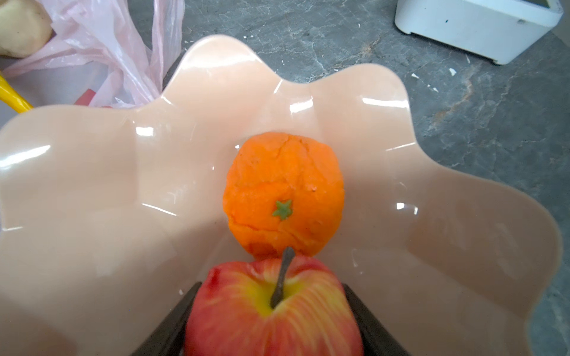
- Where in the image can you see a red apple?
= (271, 317)
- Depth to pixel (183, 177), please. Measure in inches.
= 5.1
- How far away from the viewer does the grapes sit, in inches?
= no grapes visible
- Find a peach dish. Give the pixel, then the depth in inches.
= (92, 184), 4.1 inches
